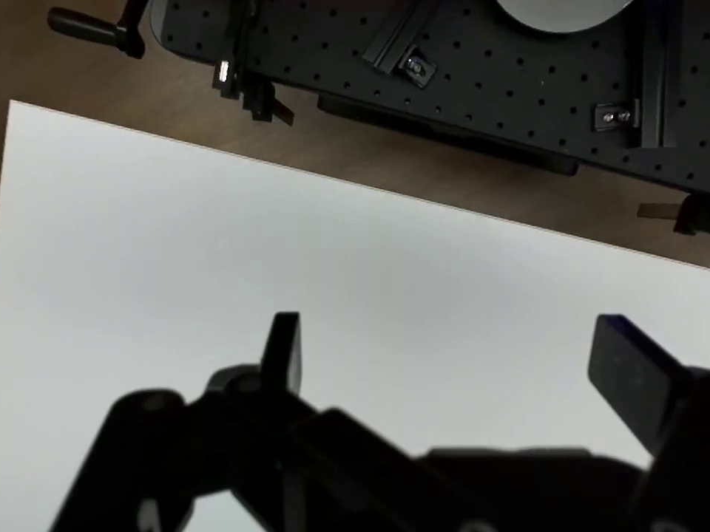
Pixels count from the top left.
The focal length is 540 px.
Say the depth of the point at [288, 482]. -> It's about 9.6cm away.
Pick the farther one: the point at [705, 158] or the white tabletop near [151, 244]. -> My answer is the white tabletop near [151, 244].
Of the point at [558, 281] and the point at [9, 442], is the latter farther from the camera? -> Yes
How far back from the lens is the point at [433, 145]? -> Approximately 129.9cm.
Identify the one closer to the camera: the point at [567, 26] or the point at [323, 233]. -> The point at [567, 26] is nearer.
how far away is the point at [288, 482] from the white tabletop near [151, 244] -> My estimate is 55.1cm.
